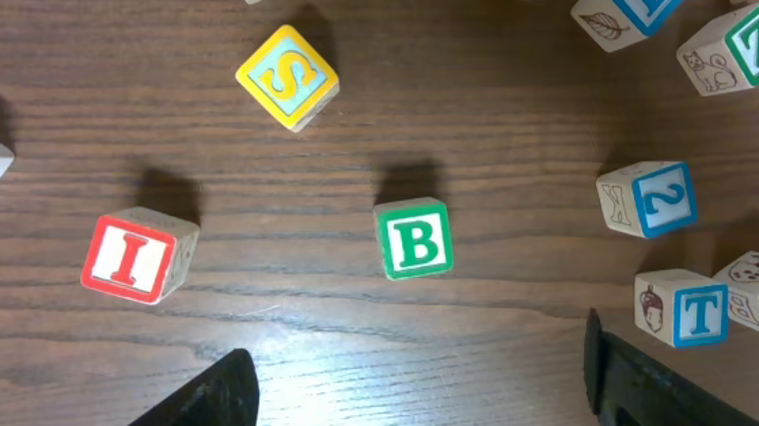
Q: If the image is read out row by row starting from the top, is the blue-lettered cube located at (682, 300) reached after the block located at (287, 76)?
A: Yes
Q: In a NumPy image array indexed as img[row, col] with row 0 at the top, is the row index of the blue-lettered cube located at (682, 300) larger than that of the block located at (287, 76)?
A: Yes
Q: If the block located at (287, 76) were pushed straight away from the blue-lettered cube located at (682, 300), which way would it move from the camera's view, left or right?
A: Left
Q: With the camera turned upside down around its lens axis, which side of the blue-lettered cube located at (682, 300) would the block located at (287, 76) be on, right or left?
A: Right
